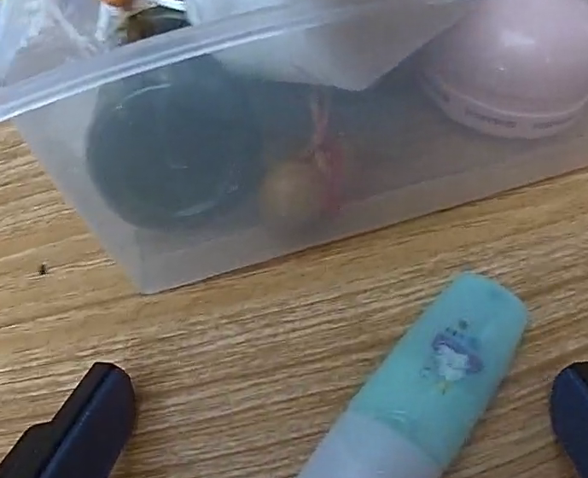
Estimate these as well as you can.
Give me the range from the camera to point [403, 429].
About 9.8 centimeters.
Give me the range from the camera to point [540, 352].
About 11.9 centimeters.
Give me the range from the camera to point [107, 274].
About 14.2 centimeters.
